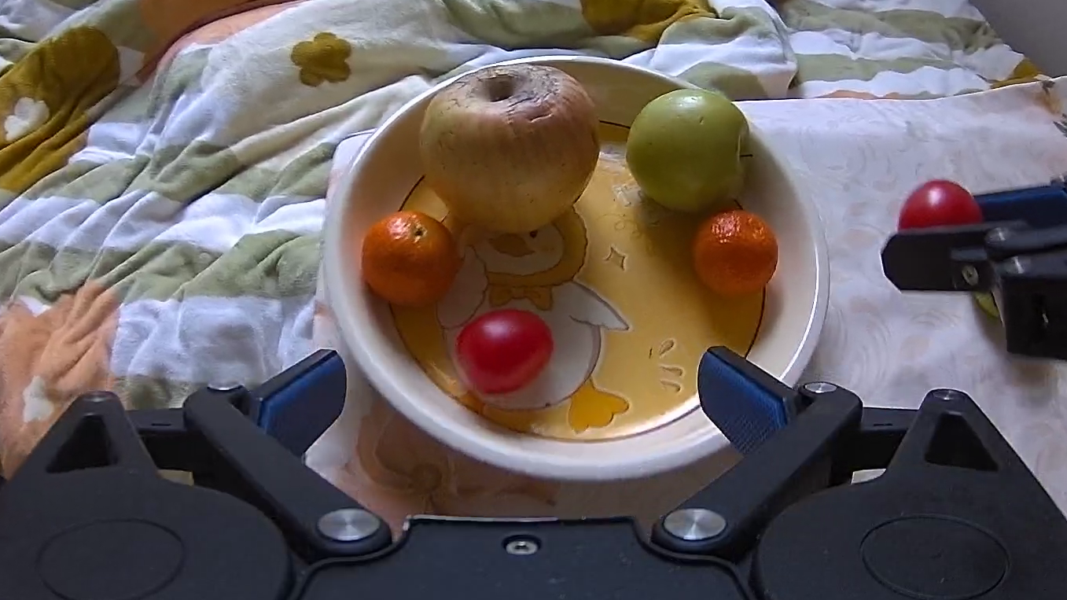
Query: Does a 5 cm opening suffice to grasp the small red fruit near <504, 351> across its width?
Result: yes
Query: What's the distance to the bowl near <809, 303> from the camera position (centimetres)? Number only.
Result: 19.7
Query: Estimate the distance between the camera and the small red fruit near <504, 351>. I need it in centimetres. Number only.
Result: 19.3
